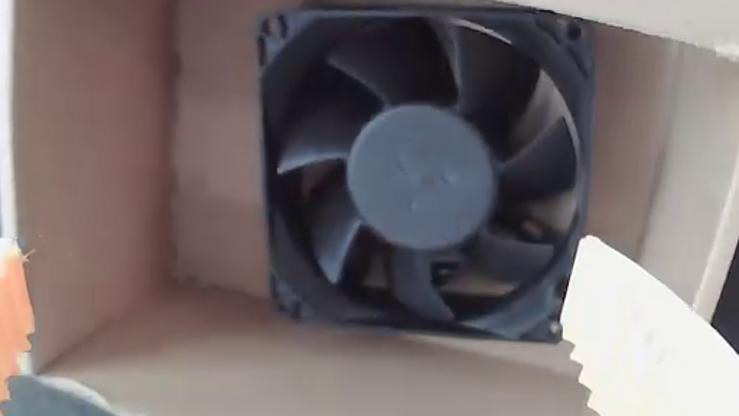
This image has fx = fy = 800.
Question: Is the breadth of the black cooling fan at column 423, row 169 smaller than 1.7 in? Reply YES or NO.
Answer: NO

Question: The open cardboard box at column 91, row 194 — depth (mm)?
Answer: 230 mm

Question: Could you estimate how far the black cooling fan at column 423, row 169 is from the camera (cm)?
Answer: 21.7 cm

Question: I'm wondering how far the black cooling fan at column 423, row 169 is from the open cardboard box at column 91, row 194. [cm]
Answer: 9.6 cm

